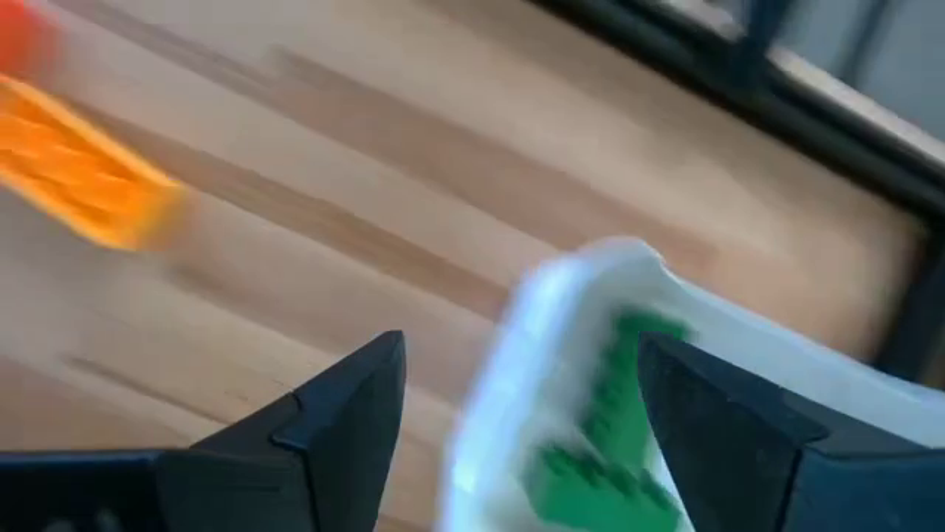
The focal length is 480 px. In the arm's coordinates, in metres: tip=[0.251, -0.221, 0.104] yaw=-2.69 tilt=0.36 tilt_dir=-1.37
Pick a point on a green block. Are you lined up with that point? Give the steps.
Green block: pixel (588, 495)
Going straight down, the gripper lands at: (481, 304)
Offset right in the picture ≈ 0.045 m
Offset up in the picture ≈ -0.083 m
Picture right, in the arm's axes = (cos(yaw), sin(yaw)) = (cos(-2.69), sin(-2.69)) = (-0.900, -0.436)
Picture up, in the arm's axes = (-sin(yaw), cos(yaw)) = (0.436, -0.900)
Move = offset right * picture right + offset up * picture up = 0.045 * (-0.900, -0.436) + (-0.083) * (0.436, -0.900) = (-0.077, 0.055) m
Goal = tip + move = (0.251, -0.221) + (-0.077, 0.055) = (0.174, -0.166) m
Length of the move = sqrt((-0.077)^2 + 0.055^2) = 0.095 m
Lined up (within 0.02 m)? 0.095 >= 0.02, so no
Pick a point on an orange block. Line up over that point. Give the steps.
Orange block: pixel (70, 170)
Going straight down, the gripper lands at: (481, 304)
Offset right in the picture ≈ -0.160 m
Offset up in the picture ≈ 0.053 m
Picture right, in the arm's axes = (cos(yaw), sin(yaw)) = (cos(-2.69), sin(-2.69)) = (-0.900, -0.436)
Picture up, in the arm's axes = (-sin(yaw), cos(yaw)) = (0.436, -0.900)
Move = offset right * picture right + offset up * picture up = -0.160 * (-0.900, -0.436) + 0.053 * (0.436, -0.900) = (0.167, 0.022) m
Goal = tip + move = (0.251, -0.221) + (0.167, 0.022) = (0.418, -0.199) m
Length of the move = sqrt(0.167^2 + 0.022^2) = 0.168 m
Lined up before moving (within 0.02 m)? 0.168 >= 0.02, so no
